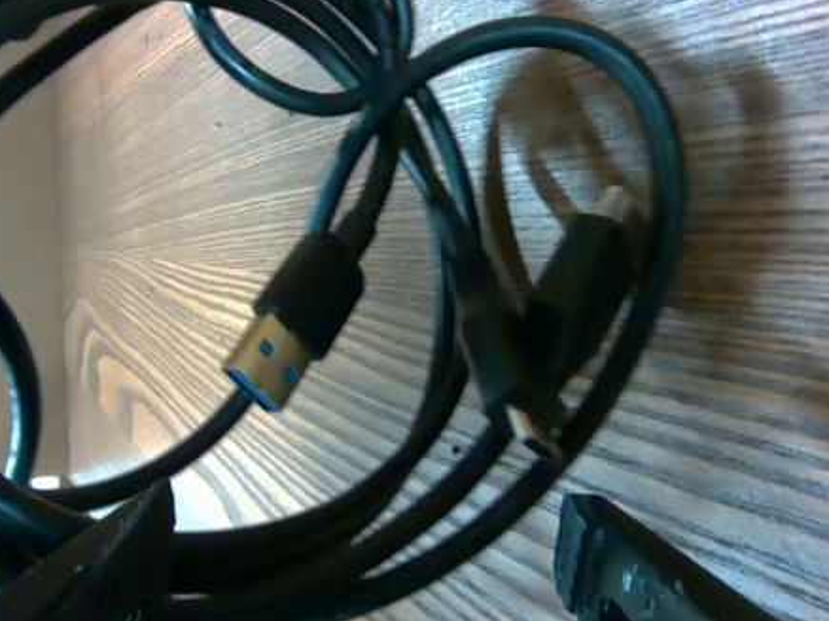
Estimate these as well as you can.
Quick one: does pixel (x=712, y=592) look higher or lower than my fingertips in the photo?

Lower.

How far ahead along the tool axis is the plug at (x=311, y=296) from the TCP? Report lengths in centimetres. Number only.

3.9

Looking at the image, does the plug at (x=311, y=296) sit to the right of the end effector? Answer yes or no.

No.

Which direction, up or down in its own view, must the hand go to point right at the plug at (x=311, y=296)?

up

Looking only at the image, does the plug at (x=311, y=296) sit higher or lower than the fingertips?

Higher.

